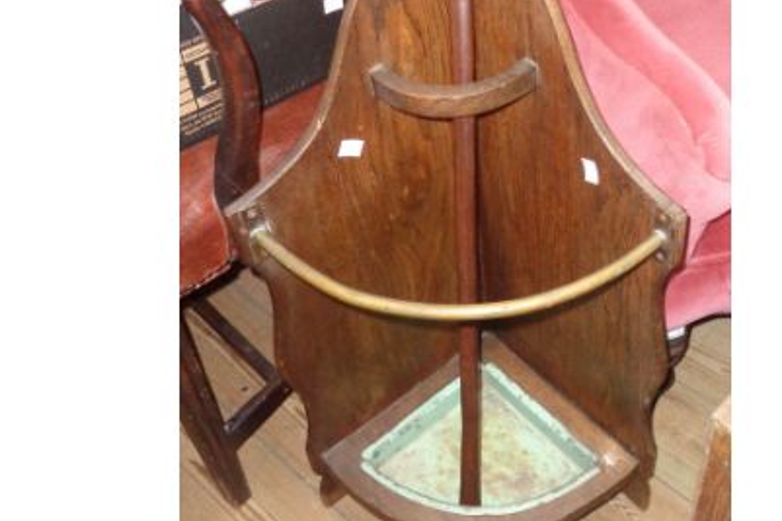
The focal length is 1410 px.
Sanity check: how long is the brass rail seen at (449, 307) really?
0.48 metres.

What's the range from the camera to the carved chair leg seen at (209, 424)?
2.05 metres.

